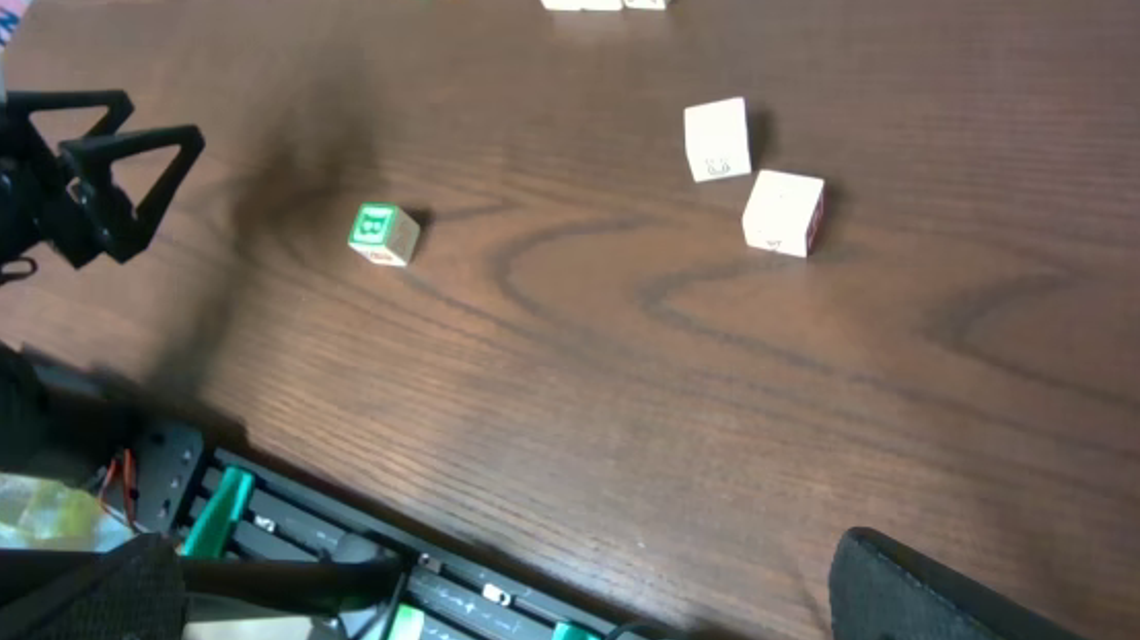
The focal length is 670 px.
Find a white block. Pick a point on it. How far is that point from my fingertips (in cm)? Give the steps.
Where the fingertips would meet: at (494, 584), depth ~ 9.5 cm
White block: at (715, 122), depth ~ 34.6 cm
Forward = object depth - fingertip depth = 34.6 - 9.5 = 25.1 cm
Right of the fingertips ~ 11.4 cm
Down from the fingertips ~ -14.7 cm
Total distance = sqrt(forward**2 + right**2 + down**2) = sqrt(25.1**2 + 11.4**2 + (-14.7)**2) = 31.2 cm
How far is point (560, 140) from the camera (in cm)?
42.2
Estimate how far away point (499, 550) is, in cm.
35.6
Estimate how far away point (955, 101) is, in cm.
32.9
